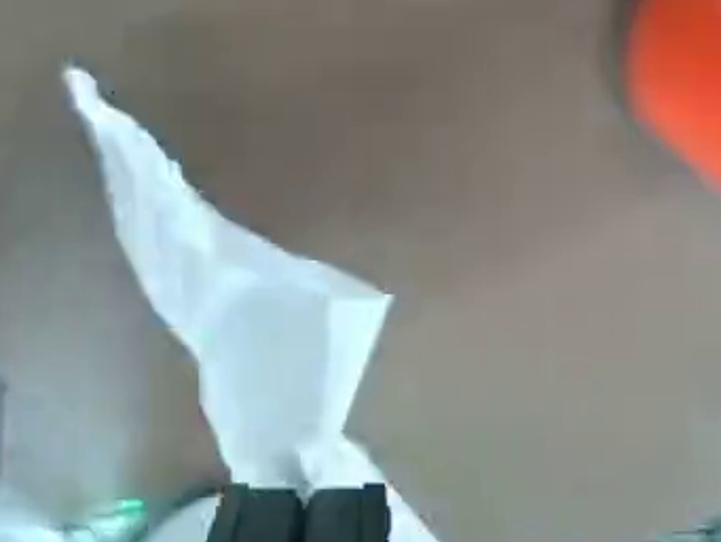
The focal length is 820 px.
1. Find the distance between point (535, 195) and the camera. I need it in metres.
0.512
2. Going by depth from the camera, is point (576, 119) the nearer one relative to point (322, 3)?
No.
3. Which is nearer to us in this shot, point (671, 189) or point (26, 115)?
point (26, 115)
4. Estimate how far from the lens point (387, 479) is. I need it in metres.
0.646
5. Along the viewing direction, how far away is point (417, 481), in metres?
0.657
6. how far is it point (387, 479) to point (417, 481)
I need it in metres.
0.027
